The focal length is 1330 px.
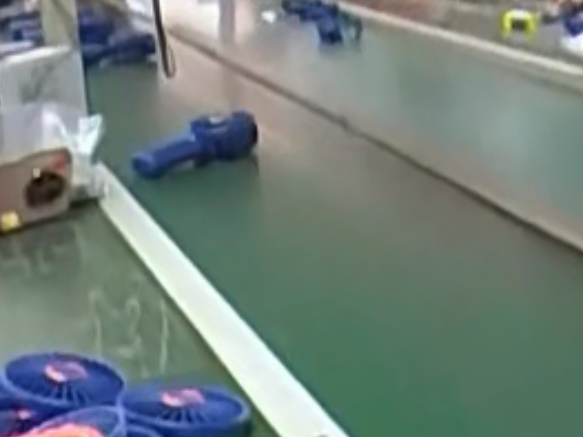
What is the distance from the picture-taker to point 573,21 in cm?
244.8

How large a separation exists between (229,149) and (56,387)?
0.861 m

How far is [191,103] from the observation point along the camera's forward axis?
2.567 m

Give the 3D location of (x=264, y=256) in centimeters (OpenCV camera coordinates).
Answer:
(-3.4, 4.7, 167.9)

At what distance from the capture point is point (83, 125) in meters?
1.497

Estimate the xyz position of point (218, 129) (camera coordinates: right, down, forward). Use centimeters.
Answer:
(-9.7, -11.7, 175.5)

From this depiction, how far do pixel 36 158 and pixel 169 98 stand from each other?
112.6cm

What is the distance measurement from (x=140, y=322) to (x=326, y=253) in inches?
19.57

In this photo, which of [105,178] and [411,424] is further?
[105,178]

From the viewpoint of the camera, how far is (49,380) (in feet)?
3.082

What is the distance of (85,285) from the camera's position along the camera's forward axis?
1224 millimetres

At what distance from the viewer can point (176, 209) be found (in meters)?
1.753

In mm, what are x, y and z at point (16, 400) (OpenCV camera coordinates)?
(-192, 127, 927)

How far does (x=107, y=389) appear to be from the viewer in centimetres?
93.5

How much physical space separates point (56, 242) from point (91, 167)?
223 millimetres

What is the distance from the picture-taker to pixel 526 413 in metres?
1.262

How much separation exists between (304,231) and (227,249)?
0.102 meters

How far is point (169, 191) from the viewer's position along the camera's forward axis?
5.772 ft

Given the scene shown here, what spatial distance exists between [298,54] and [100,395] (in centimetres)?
199.1
